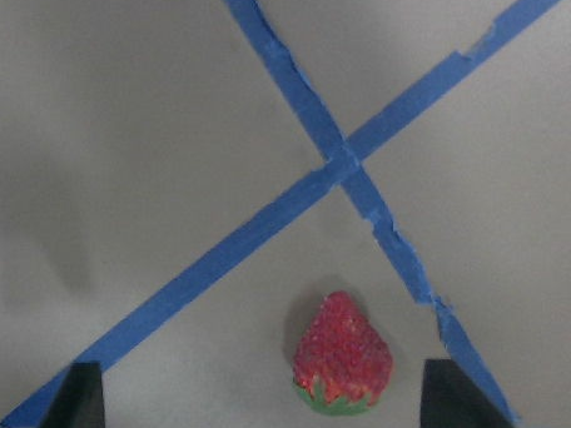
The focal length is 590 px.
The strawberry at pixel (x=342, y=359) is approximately 29 millimeters in width.
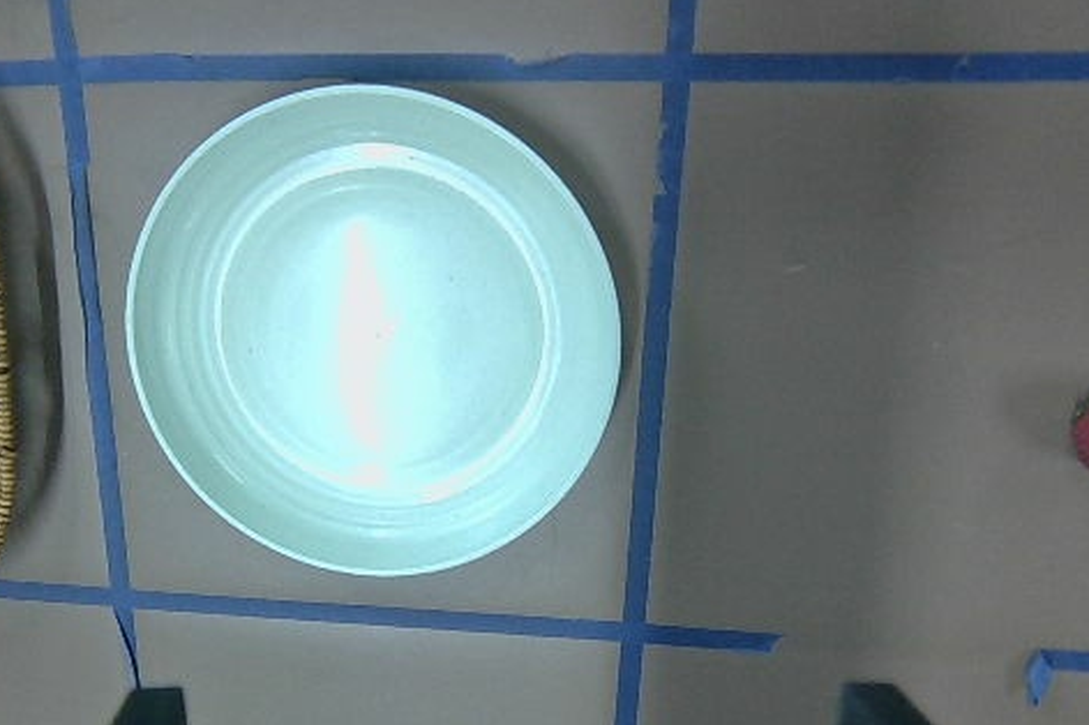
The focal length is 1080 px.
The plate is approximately 195 millimeters in width.
